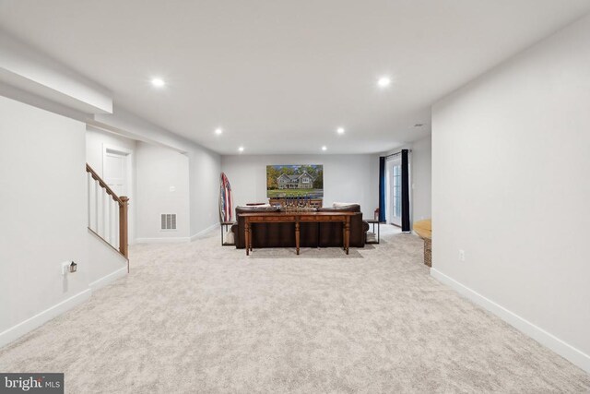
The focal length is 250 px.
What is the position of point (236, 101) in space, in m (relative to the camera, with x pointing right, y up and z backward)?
(-0.75, 1.22, -3.27)

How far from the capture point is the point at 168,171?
5.64 metres

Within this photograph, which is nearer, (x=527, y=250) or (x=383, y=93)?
(x=527, y=250)

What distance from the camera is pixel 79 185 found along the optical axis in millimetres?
2695

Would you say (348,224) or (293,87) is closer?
(293,87)

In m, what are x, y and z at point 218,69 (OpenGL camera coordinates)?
(-0.71, 1.19, -2.37)

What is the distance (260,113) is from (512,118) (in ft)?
9.70

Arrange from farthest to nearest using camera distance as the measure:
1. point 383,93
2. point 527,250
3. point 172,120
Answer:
point 172,120, point 383,93, point 527,250

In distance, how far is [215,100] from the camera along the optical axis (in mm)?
3182

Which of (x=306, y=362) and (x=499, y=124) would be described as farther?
(x=499, y=124)

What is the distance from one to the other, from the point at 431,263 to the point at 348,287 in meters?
1.34

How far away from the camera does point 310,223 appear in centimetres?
495

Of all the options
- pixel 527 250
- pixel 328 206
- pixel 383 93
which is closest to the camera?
pixel 527 250

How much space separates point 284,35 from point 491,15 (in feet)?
4.45

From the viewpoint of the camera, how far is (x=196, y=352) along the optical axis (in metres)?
1.81

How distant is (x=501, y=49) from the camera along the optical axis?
2023 millimetres

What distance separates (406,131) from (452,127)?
7.53 feet

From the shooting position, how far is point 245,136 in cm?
540

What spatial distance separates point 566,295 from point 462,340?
0.75 meters

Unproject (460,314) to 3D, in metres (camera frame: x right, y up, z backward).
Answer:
(1.53, -1.08, -2.34)

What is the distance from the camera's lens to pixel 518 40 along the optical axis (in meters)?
1.90

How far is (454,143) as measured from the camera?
2869 millimetres

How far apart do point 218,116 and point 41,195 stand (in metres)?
2.33
